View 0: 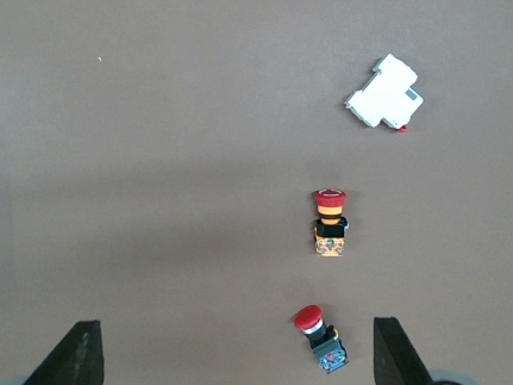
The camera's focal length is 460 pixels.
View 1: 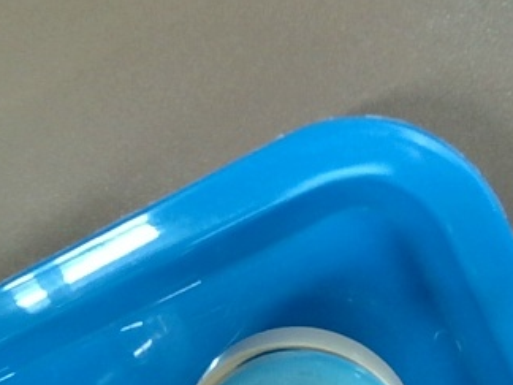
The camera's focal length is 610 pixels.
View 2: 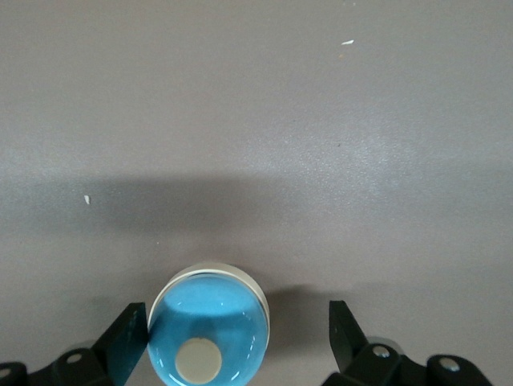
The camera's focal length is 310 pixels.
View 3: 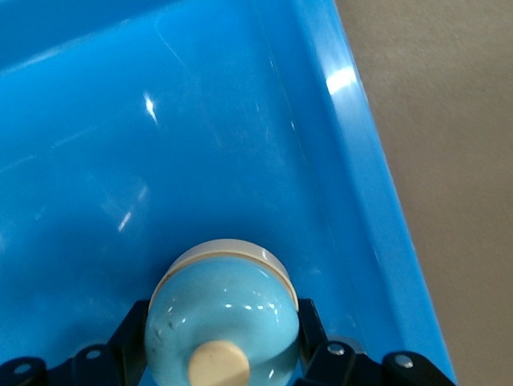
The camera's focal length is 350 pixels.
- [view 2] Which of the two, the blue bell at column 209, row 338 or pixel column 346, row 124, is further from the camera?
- pixel column 346, row 124
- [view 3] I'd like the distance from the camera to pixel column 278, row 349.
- 11.7 centimetres
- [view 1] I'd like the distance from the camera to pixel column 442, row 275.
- 16.1 centimetres
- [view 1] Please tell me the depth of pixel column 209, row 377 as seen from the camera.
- 15.2 centimetres
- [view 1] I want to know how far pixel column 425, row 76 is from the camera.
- 16.5 centimetres
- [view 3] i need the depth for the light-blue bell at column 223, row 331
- 11.1 centimetres
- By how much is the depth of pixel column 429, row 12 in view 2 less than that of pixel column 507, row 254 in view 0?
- 41.0 centimetres
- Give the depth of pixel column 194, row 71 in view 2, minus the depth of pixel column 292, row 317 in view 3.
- 4.3 centimetres
